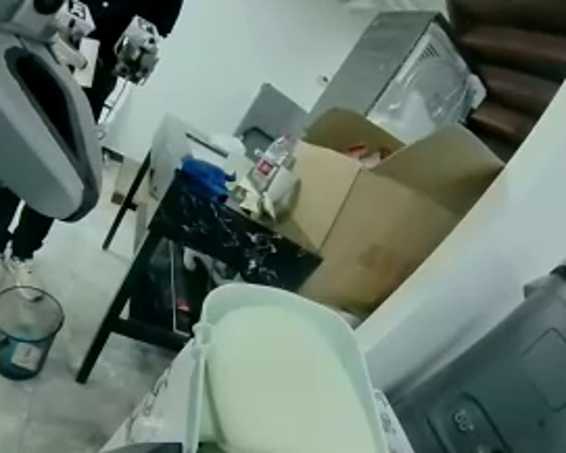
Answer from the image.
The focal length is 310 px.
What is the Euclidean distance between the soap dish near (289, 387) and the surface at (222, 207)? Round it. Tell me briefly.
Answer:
About 0.7 m.
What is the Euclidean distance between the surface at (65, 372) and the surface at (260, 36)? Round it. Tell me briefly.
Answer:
About 3.2 m.
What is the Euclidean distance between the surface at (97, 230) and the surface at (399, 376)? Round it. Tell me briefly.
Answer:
About 1.8 m.
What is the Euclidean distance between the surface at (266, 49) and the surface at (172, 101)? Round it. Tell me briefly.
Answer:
About 1.1 m.
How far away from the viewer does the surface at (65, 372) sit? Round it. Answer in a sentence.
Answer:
Its depth is about 0.9 m.
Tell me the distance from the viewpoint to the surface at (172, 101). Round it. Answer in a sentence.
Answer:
The surface at (172, 101) sits about 2.9 m away.
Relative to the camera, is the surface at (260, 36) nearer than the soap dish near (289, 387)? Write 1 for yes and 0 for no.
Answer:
0
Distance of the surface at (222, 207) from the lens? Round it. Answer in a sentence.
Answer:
That's 0.8 m.
